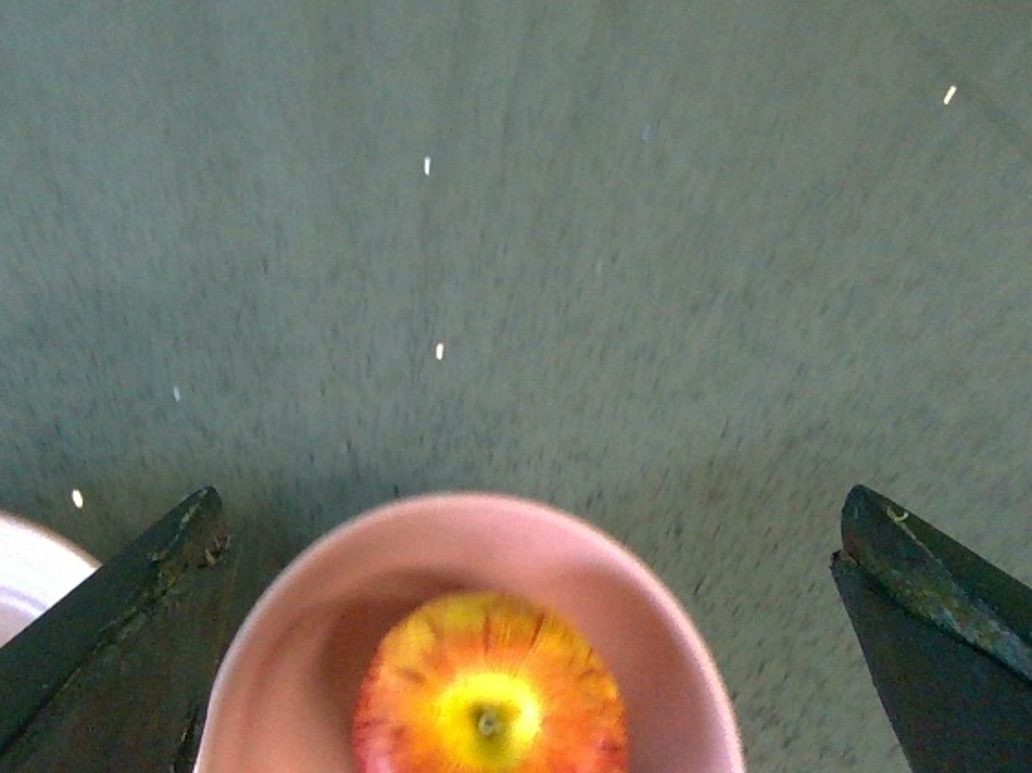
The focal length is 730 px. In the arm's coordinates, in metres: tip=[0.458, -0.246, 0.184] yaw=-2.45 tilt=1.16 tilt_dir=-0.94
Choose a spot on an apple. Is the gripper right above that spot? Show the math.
Apple: pixel (490, 715)
Going straight down, the gripper lands at: (434, 652)
Offset right in the picture ≈ 0.013 m
Offset up in the picture ≈ -0.013 m
Picture right, in the arm's axes = (cos(yaw), sin(yaw)) = (cos(-2.45), sin(-2.45)) = (-0.770, -0.638)
Picture up, in the arm's axes = (-sin(yaw), cos(yaw)) = (0.638, -0.770)
Move = offset right · picture right + offset up · picture up = 0.013 · (-0.770, -0.638) + (-0.013) · (0.638, -0.770) = (-0.018, 0.002) m
Goal = tip + move = (0.458, -0.246) + (-0.018, 0.002) = (0.440, -0.244) m
Length of the move = √((-0.018)² + 0.002²) = 0.018 m
Lined up (within 0.02 m)? 0.018 < 0.02, so yes
